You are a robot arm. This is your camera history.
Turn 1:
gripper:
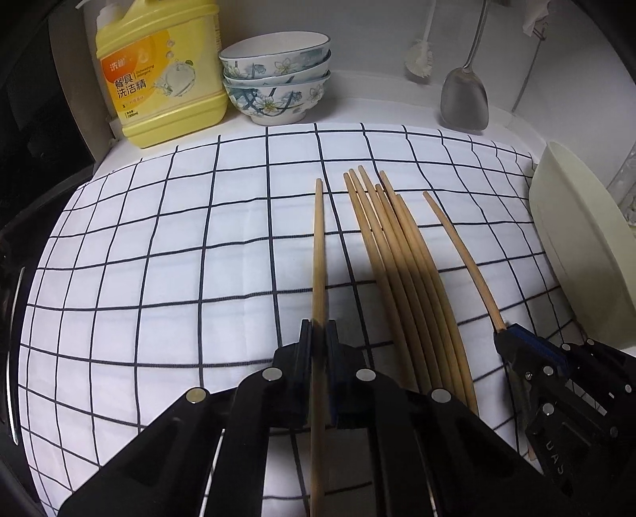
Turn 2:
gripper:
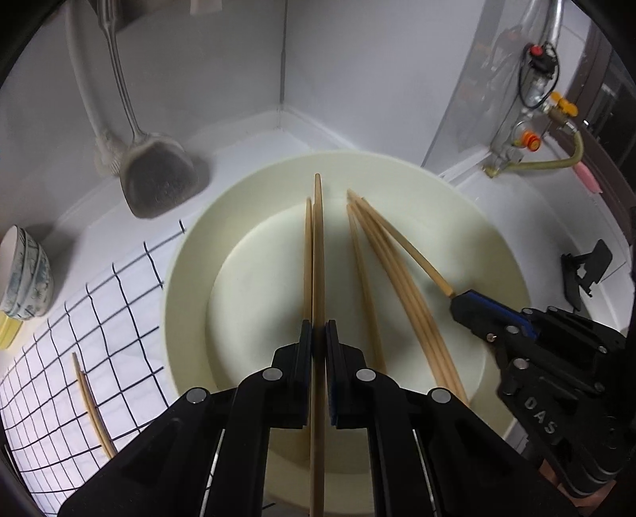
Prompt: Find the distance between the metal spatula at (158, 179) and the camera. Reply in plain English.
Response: The camera sees the metal spatula at (158, 179) at a depth of 8.6 inches.

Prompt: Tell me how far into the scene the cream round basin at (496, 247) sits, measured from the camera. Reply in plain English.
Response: Along the camera's viewing axis, the cream round basin at (496, 247) is 7.5 inches out.

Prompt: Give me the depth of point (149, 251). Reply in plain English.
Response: The range from the camera to point (149, 251) is 8.3 inches.

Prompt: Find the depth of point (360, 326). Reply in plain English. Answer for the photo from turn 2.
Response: The camera is separated from point (360, 326) by 7.5 inches.

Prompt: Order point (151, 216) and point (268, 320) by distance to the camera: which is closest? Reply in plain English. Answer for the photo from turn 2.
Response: Comparing point (151, 216) and point (268, 320), the smaller distance from the camera belongs to point (268, 320).

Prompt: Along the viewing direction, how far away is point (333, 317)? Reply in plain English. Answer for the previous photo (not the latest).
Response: The depth of point (333, 317) is 5.3 inches.

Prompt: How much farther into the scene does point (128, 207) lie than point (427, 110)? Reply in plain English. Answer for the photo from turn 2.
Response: The extra depth of point (128, 207) over point (427, 110) is 3.2 inches.

